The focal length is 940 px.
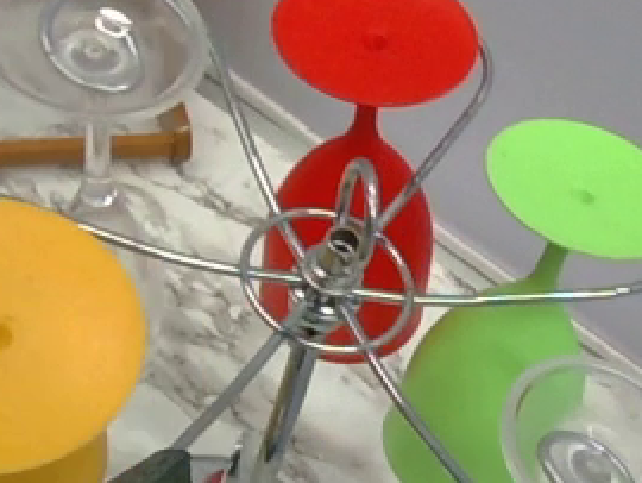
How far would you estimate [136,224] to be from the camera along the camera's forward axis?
69.6cm

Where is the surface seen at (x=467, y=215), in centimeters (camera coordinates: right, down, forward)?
(11.8, -2.1, 74.8)

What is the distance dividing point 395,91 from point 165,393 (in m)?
0.35

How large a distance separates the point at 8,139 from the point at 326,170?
38.5 cm

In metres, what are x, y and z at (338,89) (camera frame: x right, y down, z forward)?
(0.007, -0.052, 0.334)

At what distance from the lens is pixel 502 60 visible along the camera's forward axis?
651 mm

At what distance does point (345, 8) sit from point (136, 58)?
84 mm

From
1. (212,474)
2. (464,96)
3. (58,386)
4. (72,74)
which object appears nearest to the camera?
(58,386)

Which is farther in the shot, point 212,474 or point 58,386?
point 212,474

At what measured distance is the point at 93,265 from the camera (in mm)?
263

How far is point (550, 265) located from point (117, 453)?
0.34m

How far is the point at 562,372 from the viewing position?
27.9 centimetres

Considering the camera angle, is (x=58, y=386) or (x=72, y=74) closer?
(x=58, y=386)

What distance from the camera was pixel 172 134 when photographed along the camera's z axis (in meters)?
0.71

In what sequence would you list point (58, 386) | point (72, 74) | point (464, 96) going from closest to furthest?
point (58, 386), point (72, 74), point (464, 96)

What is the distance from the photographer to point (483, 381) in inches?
14.82

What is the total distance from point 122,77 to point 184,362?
351 mm

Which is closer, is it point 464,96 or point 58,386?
point 58,386

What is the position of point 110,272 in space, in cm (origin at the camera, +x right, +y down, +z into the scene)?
(-5.6, 0.9, 26.3)

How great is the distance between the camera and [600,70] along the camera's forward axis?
0.61 meters

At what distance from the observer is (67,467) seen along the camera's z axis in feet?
1.05

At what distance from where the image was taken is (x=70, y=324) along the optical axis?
0.25 m

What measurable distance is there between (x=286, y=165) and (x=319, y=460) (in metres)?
0.25
